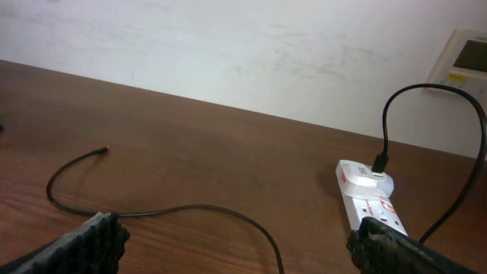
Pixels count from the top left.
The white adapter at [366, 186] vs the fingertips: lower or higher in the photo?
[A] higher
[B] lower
A
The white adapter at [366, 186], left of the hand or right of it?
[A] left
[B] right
B
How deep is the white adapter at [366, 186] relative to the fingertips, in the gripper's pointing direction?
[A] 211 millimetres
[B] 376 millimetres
A
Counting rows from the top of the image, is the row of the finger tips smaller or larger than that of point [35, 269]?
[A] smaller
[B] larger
A
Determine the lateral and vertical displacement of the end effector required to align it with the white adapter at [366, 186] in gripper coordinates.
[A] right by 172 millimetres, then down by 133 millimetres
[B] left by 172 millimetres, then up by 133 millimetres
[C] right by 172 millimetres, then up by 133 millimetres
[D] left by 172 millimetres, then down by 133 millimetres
A
